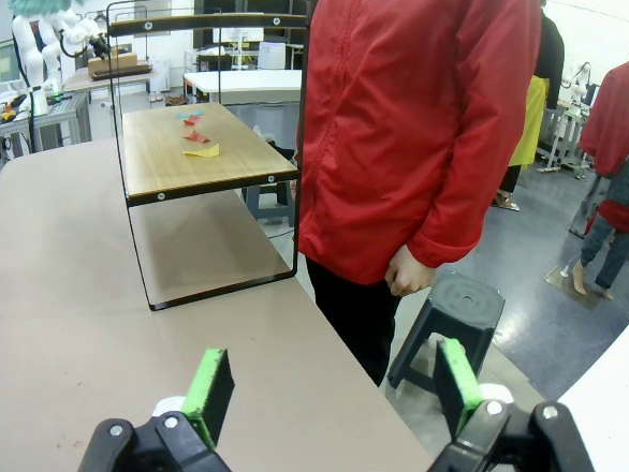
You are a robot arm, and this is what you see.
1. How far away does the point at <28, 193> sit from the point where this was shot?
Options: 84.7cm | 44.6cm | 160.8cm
84.7cm
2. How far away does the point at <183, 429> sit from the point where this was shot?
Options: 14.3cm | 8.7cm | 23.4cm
8.7cm
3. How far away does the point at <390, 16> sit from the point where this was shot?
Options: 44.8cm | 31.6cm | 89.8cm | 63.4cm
44.8cm
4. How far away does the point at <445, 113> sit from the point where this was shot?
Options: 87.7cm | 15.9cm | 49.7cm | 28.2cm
49.7cm
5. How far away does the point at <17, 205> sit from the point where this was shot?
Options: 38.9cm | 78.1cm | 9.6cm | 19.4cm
78.1cm
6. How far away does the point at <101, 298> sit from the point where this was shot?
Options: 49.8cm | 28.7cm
49.8cm
